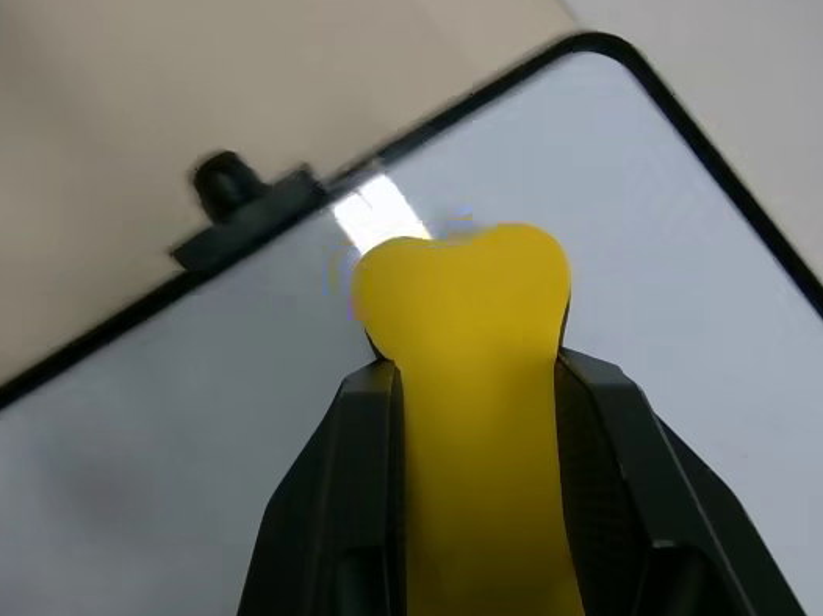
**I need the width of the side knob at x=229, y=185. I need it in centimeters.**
1.2 centimeters

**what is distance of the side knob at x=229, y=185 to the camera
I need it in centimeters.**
11.9 centimeters

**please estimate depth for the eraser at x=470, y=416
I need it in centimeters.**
9.4 centimeters

